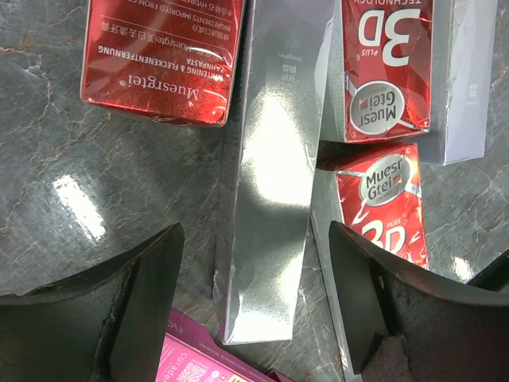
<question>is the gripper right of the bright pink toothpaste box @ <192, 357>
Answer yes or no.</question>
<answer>Yes.</answer>
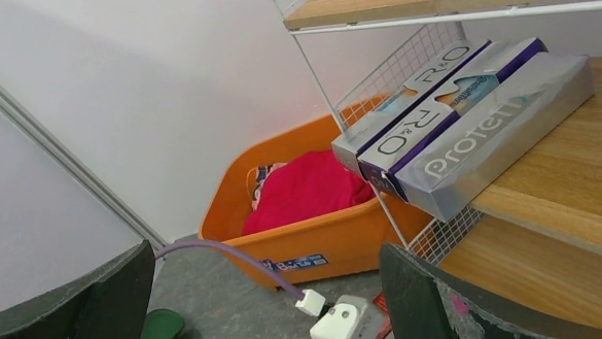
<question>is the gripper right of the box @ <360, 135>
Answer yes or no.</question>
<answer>No.</answer>
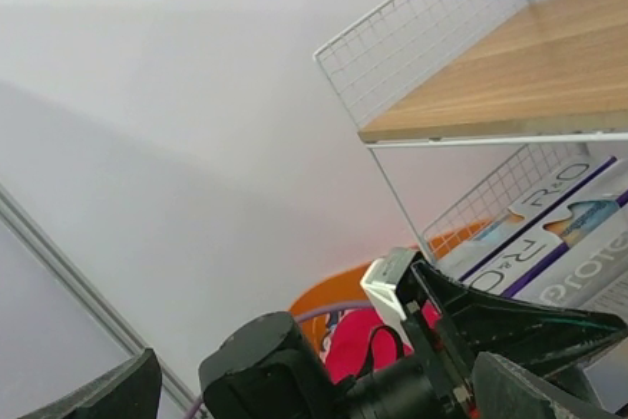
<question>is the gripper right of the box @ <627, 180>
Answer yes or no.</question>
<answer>No.</answer>
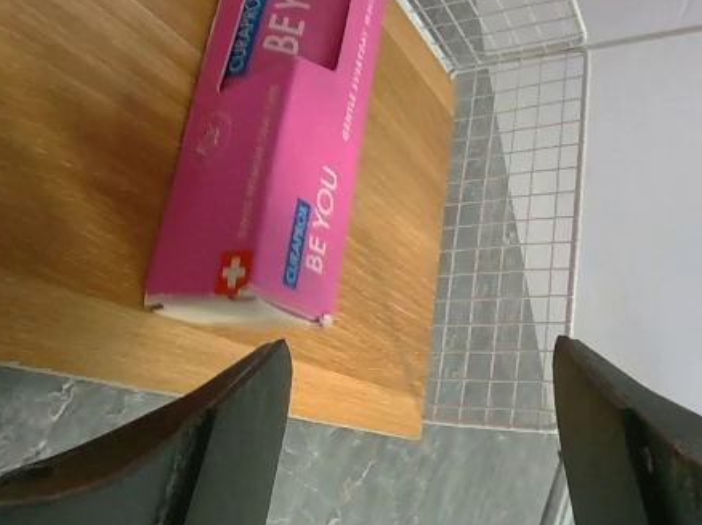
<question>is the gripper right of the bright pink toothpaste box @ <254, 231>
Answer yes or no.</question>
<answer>Yes.</answer>
